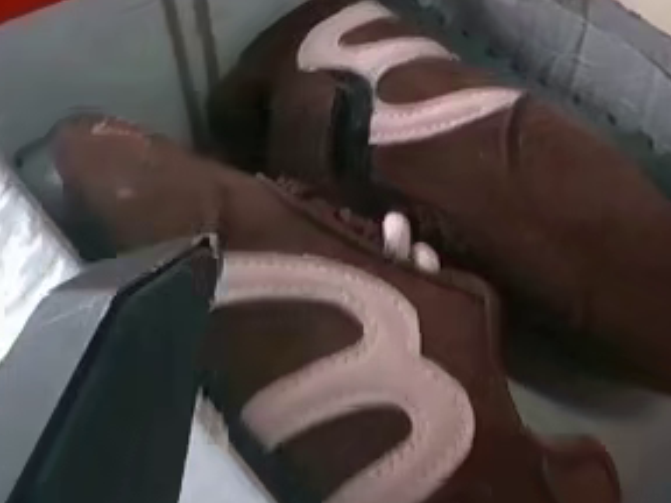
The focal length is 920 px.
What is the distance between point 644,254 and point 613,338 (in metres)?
0.020

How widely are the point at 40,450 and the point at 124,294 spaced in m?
0.018

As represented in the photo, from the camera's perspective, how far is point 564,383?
225 millimetres

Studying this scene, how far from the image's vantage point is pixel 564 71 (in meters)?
0.236

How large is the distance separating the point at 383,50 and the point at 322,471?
0.353ft

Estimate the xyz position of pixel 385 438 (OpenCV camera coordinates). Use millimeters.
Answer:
(9, 32, 159)

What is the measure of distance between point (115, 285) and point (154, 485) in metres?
0.019

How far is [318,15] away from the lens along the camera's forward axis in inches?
9.21

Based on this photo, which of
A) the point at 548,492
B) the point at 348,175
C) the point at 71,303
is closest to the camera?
the point at 71,303

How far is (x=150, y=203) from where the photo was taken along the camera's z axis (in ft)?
0.615

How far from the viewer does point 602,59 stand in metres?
0.224

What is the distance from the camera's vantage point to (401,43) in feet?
0.730

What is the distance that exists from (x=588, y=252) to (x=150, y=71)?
129mm

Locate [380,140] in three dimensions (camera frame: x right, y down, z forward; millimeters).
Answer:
(11, -25, 209)

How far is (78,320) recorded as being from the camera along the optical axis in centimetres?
7.8

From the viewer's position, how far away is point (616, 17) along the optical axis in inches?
8.46

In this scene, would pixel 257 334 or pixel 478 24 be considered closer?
pixel 257 334

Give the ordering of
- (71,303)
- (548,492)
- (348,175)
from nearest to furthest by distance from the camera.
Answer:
(71,303)
(548,492)
(348,175)

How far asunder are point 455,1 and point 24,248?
14.3 centimetres

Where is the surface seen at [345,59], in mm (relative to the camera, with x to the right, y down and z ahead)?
(3, -46, 221)

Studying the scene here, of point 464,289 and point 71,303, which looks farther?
point 464,289

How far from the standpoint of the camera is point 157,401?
8.7cm
